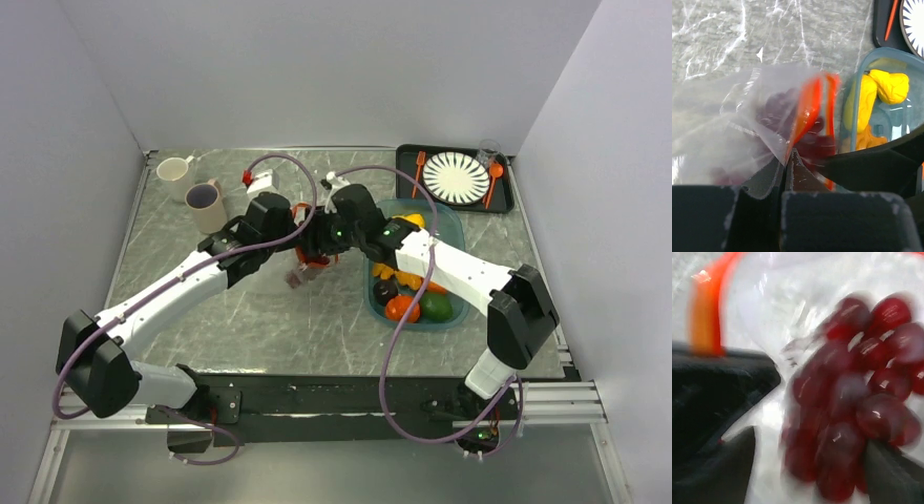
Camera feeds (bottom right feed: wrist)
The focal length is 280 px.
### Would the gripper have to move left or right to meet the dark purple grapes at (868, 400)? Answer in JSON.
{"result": "right"}

